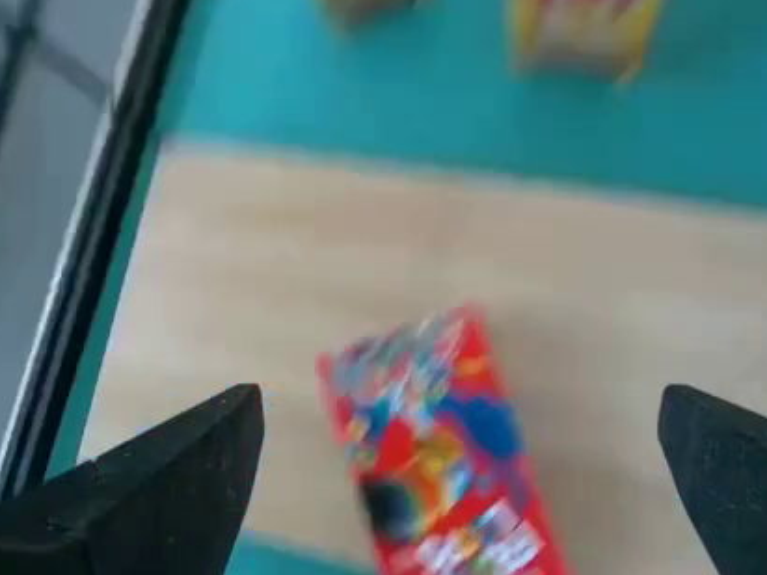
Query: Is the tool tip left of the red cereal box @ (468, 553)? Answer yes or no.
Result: Yes.
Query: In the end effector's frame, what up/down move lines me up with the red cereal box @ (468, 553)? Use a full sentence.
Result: The TCP, moving up or down in the gripper's own frame to center on the red cereal box @ (468, 553), needs to go 5 in down.
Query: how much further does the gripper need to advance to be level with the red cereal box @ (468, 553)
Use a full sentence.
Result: The gripper's remaining advance to be level with the red cereal box @ (468, 553) is 4 in.
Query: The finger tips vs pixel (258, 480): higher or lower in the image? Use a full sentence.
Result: The finger tips are higher in the image.
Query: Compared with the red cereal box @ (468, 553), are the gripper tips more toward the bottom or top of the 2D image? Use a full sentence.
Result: The gripper tips are nearer the top of the 2D image than the red cereal box @ (468, 553).
